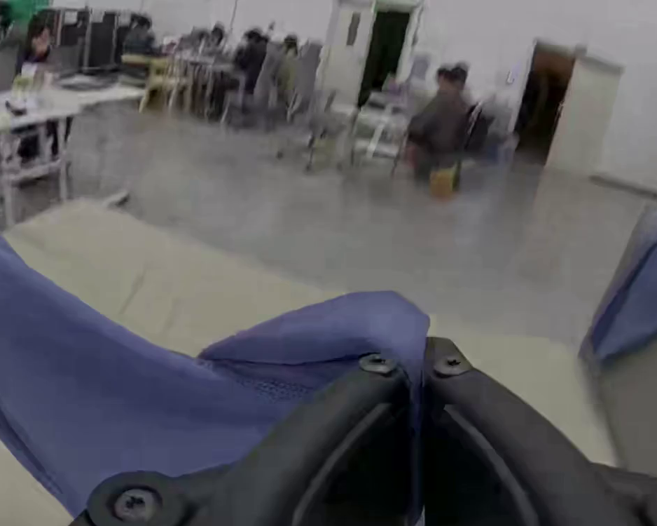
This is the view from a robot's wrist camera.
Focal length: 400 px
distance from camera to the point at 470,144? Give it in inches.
152.8 inches

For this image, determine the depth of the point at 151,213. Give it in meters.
2.647 meters

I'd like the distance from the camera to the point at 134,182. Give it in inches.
118.1 inches

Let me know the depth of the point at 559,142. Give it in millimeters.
5797 millimeters

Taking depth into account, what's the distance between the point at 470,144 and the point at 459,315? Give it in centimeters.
241.3 centimeters

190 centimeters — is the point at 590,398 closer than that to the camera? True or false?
True

